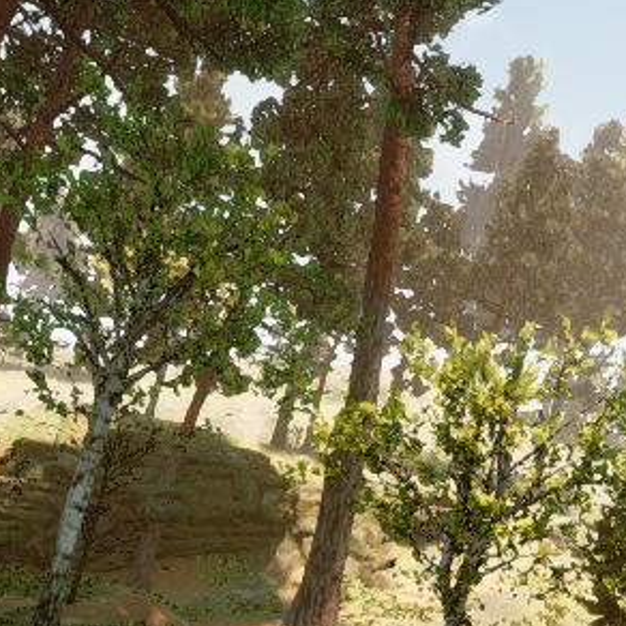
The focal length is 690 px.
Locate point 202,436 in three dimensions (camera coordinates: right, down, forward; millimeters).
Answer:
(-6103, 7437, 41212)

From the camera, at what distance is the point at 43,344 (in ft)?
74.1

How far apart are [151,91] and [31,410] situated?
19200 millimetres

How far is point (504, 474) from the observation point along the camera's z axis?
46.8 feet

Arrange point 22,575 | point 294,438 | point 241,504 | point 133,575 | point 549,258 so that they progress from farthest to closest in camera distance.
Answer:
1. point 294,438
2. point 549,258
3. point 241,504
4. point 133,575
5. point 22,575

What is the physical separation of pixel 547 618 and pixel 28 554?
77.3 feet

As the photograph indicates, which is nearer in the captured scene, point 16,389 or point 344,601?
point 344,601

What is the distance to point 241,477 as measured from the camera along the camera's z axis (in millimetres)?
35941

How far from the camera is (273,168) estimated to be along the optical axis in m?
34.9

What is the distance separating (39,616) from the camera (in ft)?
68.3

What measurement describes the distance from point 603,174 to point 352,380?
49.3m

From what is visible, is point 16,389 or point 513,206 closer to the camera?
point 513,206

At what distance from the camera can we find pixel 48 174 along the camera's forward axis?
2035cm

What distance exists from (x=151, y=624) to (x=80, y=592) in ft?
13.4

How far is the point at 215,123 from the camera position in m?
58.3

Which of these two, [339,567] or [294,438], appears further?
[294,438]

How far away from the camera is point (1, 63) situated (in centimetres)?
3337

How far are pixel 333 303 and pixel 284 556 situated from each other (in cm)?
1410

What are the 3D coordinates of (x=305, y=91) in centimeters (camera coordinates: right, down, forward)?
(4, -1125, 3818)

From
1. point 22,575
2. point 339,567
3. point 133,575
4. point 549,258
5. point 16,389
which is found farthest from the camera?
point 16,389

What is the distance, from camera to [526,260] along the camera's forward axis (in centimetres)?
5164

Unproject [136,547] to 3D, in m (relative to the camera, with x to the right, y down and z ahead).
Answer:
(-8.44, 11.77, 34.69)

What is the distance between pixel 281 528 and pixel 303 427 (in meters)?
28.0
